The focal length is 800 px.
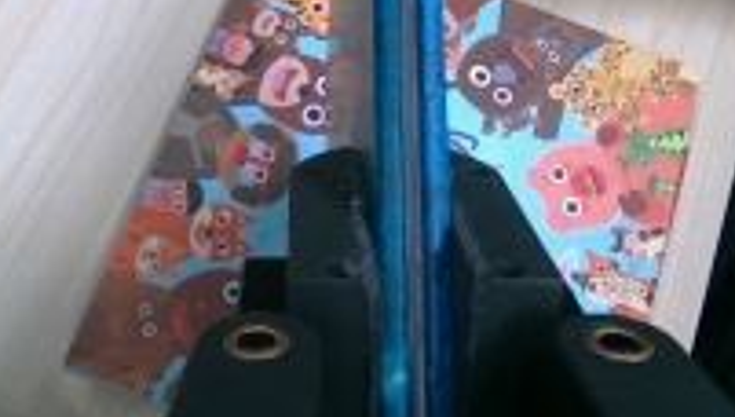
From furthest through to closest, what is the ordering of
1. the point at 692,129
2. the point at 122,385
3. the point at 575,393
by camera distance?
the point at 692,129
the point at 122,385
the point at 575,393

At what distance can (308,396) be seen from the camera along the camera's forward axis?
0.07 metres

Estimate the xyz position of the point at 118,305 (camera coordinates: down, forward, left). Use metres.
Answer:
(0.045, 0.368, 0.117)

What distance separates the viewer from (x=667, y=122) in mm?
436

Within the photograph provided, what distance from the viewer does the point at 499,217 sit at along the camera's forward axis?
3.52 inches

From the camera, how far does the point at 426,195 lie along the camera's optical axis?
87mm

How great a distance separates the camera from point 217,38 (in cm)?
41.1

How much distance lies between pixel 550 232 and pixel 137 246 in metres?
0.20

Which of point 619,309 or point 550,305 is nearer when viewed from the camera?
point 550,305

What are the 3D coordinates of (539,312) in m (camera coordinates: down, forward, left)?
(0.010, 0.080, -0.017)

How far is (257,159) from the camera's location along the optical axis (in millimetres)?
396

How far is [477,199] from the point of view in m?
0.09

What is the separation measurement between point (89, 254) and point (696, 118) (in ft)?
1.16

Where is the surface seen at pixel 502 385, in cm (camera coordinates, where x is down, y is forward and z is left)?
(1.8, 8.1, -1.3)

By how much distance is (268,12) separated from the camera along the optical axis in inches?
16.48

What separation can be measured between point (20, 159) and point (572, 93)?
297mm

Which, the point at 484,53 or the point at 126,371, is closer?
the point at 126,371

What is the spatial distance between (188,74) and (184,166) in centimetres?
7.0

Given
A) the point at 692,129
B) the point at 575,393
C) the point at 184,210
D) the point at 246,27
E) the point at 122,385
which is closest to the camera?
the point at 575,393

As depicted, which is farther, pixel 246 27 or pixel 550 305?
pixel 246 27

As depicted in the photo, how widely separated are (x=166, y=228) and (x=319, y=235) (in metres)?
0.30

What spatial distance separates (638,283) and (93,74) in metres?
0.31

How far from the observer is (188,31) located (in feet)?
1.45
